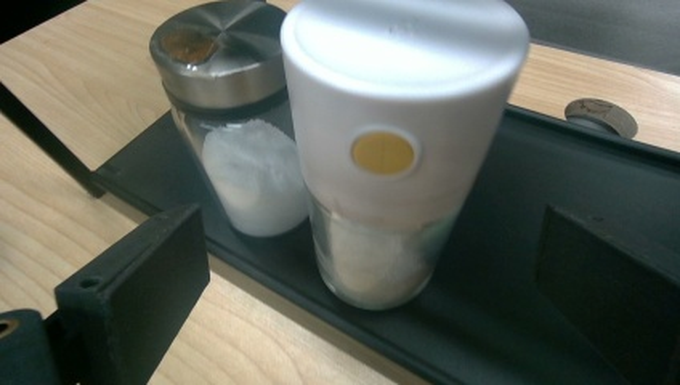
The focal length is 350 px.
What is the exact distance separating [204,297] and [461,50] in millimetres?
171

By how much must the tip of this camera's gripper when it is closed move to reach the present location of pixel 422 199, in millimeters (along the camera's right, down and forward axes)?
(12, -7, -25)

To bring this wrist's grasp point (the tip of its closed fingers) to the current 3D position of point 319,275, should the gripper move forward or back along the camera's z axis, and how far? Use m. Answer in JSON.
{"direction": "forward", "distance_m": 0.062}

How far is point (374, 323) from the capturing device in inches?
6.19

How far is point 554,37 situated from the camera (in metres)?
1.42

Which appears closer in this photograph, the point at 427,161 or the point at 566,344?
the point at 427,161

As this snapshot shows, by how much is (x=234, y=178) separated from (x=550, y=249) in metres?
0.12

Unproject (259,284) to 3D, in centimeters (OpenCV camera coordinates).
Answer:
(-4.3, 4.9, 18.9)

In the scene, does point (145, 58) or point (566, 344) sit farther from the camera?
point (145, 58)

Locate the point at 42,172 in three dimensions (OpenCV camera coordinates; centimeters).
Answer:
(-20.9, -1.6, 24.4)

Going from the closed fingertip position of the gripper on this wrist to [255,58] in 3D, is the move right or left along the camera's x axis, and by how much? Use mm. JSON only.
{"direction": "left", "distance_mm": 36}

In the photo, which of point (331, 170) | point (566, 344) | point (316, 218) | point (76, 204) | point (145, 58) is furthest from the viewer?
point (145, 58)

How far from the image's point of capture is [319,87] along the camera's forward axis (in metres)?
0.07

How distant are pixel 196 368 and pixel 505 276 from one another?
0.16 m

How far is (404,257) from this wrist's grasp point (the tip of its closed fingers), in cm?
2.0

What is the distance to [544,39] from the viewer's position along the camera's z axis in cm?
140.8

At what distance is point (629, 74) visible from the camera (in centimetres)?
28.9

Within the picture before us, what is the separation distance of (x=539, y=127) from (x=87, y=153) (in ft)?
1.06

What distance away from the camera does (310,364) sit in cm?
16.4

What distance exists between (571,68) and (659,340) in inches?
12.02

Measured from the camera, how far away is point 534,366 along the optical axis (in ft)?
0.48

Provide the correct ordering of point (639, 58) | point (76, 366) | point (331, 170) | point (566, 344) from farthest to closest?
point (639, 58) > point (566, 344) > point (331, 170) > point (76, 366)

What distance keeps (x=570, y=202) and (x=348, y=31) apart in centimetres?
18.2

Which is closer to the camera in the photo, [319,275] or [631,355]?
[631,355]

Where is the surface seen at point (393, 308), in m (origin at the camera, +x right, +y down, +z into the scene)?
(0.025, 0.053, 0.161)

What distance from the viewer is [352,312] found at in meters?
0.16

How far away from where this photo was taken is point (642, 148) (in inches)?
8.45
